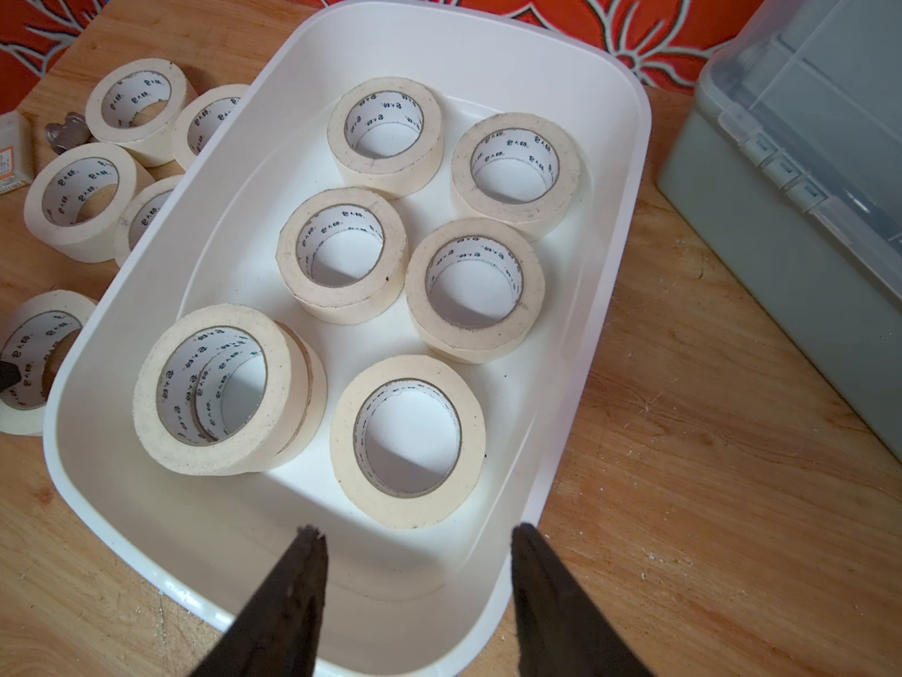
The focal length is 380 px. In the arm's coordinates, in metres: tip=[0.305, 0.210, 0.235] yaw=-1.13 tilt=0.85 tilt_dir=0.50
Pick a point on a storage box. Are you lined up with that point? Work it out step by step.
Storage box: at (640, 117)
Where the gripper would land if it went straight down: (436, 513)
Offset right in the picture ≈ 0.163 m
Offset up in the picture ≈ 0.264 m
Picture right, in the arm's axes = (cos(yaw), sin(yaw)) = (cos(-1.13), sin(-1.13)) = (0.427, -0.904)
Picture up, in the arm's axes = (-sin(yaw), cos(yaw)) = (0.904, 0.427)
Move = offset right × picture right + offset up × picture up = 0.163 × (0.427, -0.904) + 0.264 × (0.904, 0.427) = (0.308, -0.035) m
New position = tip + move = (0.305, 0.210) + (0.308, -0.035) = (0.613, 0.175) m
Length of the move = √(0.308² + (-0.035)²) = 0.310 m
Lined up (within 0.02 m)? 0.310 ≥ 0.02, so no
